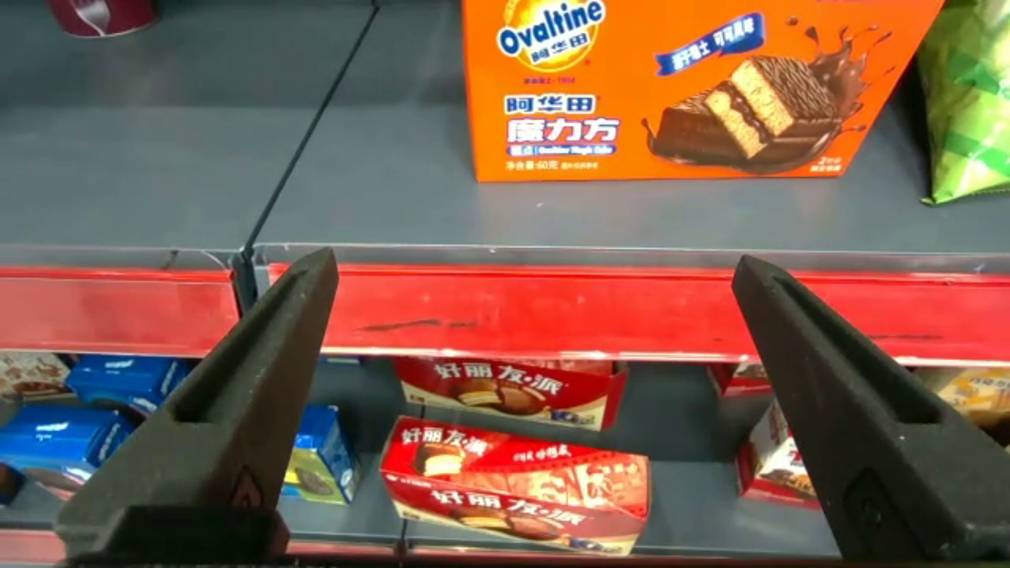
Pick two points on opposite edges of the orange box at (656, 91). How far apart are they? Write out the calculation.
Physical size ≈ 17.6 cm
Opposite edges: (467, 91), (890, 91)
Apparent size = 890 - 467 = 423 px
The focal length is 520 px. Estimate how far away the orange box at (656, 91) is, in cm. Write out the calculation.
Distance = focal length · physical size / apparent size = 520 · 17.6 / 423 = 21.6 cm
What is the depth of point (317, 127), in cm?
29.1
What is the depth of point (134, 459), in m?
0.068
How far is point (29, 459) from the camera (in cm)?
47.4
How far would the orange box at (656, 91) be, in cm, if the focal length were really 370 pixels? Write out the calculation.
Distance = focal length · physical size / apparent size = 370 · 17.6 / 423 = 15.4 cm
